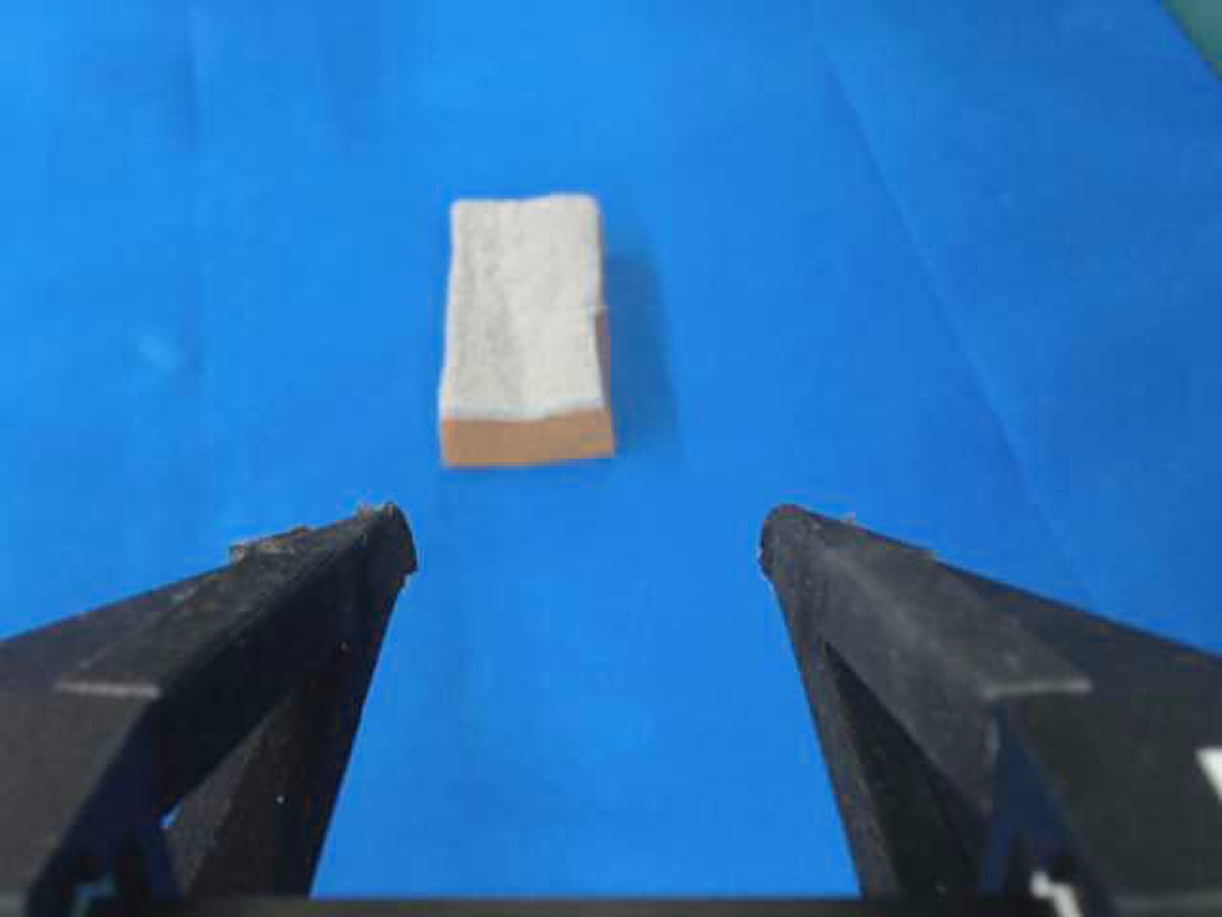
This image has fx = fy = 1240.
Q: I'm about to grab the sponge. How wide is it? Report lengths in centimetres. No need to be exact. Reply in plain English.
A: Measured across, the sponge comes to 6 cm.
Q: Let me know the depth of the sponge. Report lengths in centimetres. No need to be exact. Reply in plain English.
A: The sponge has a depth from the camera of 43 cm.
